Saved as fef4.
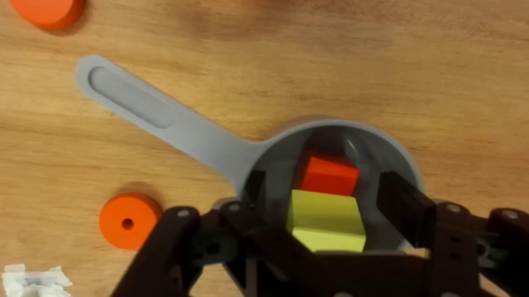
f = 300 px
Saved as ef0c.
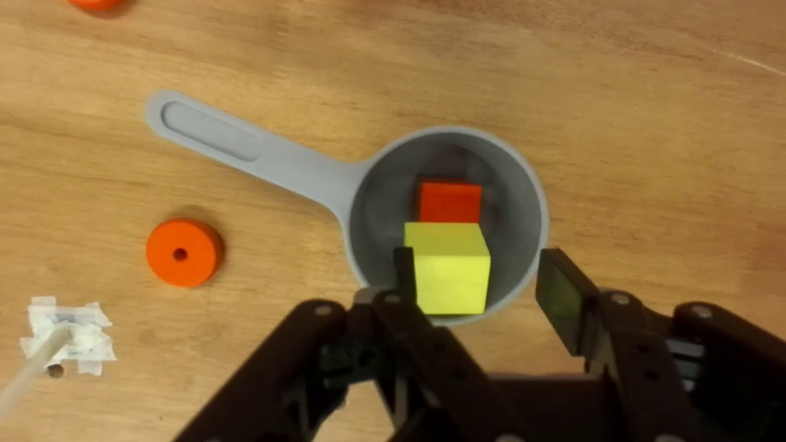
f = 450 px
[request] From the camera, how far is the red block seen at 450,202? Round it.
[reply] Approx. 21 cm.
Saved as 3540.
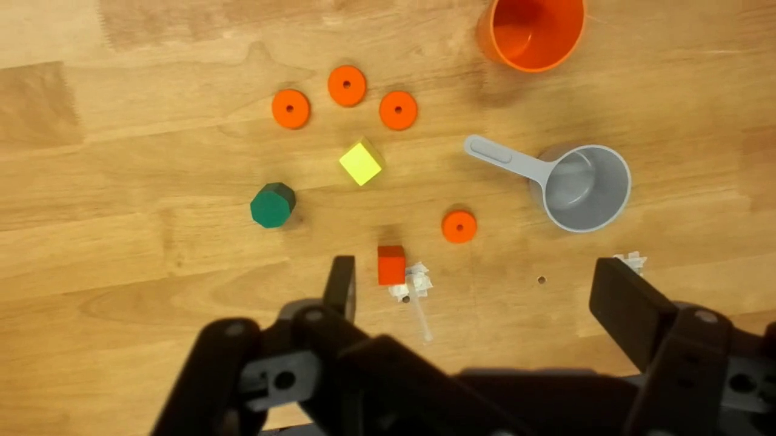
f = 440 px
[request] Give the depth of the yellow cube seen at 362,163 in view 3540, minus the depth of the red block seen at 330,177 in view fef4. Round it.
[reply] 26 cm.
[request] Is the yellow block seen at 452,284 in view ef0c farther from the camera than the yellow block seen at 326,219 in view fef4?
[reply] Yes.
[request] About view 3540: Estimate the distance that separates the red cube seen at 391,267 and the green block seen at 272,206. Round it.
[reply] Approx. 14 cm.
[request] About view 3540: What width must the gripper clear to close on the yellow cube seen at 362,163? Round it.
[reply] Approx. 4 cm.
